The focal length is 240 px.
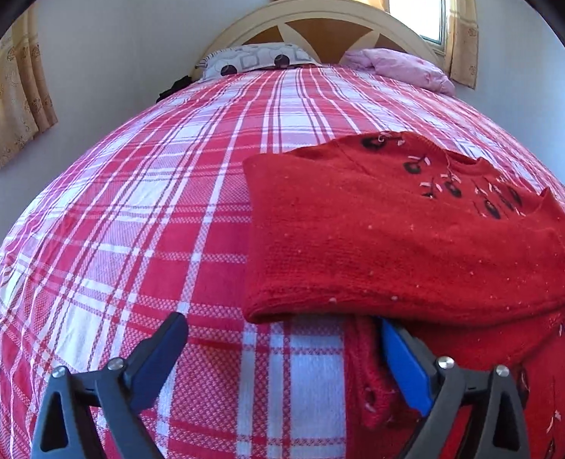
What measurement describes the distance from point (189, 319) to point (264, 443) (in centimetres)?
7.8

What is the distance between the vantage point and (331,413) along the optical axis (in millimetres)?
79

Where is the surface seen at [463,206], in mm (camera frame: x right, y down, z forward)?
(175, -27, 177)

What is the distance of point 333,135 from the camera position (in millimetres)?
277

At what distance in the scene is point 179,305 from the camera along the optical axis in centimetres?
12.3

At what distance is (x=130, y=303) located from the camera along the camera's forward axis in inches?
4.82

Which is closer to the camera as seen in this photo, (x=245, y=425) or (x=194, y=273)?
(x=245, y=425)

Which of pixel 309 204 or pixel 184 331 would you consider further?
pixel 309 204

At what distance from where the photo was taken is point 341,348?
103 mm

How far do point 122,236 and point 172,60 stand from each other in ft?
5.885

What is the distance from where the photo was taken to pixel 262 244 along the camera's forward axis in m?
0.114

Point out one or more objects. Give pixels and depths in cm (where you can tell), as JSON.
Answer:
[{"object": "cream curved headboard", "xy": [317, 19]}, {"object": "pink pillow", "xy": [396, 66], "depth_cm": 85.5}]

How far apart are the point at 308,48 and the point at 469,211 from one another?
1.557 metres

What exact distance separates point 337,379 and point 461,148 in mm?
409

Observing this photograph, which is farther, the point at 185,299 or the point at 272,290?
the point at 185,299

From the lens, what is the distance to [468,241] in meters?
0.126

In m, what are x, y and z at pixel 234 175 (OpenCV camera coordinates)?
(-0.047, -0.054, 0.222)

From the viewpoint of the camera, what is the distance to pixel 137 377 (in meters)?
0.056
